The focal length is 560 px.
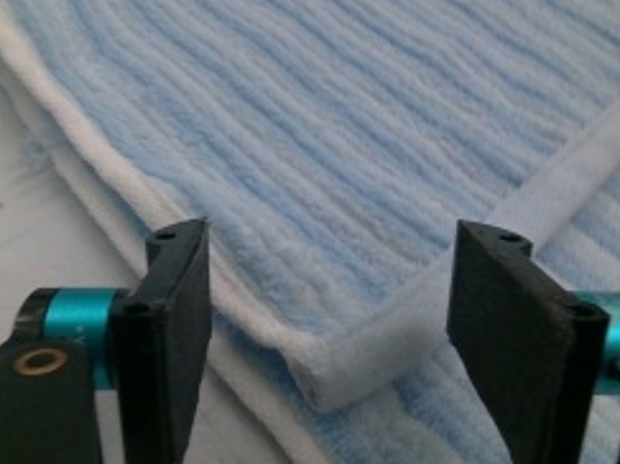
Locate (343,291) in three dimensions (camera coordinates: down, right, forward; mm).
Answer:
(14, 7, 129)

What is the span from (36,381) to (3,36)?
11.6 centimetres

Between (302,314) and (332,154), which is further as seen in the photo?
(332,154)

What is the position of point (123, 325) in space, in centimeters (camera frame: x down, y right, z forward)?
(1.1, -2.3, 6.6)

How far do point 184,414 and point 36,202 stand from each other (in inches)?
2.98

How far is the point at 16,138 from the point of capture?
0.135 meters

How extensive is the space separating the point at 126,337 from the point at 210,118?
3.87 inches

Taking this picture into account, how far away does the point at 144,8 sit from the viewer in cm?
17.4

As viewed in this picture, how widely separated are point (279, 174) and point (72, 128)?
0.172 ft

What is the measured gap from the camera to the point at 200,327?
8.7 centimetres

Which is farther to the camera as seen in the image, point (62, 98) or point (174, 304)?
point (62, 98)

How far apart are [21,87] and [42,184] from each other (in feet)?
0.102

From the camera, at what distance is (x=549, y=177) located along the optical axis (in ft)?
0.540

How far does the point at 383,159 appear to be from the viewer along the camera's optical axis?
158 millimetres

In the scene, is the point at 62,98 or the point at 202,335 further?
the point at 62,98

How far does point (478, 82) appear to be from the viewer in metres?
0.187

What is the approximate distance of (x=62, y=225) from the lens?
4.89 inches

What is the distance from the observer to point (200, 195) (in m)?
0.135

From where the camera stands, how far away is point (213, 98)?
0.158 m

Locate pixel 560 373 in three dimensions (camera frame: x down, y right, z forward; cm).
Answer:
(1.7, 3.1, 7.0)

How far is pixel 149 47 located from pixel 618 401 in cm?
15.0

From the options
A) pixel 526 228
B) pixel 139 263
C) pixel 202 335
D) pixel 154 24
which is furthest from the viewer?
pixel 154 24

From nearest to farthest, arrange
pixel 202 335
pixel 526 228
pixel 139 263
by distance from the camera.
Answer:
pixel 202 335 < pixel 139 263 < pixel 526 228
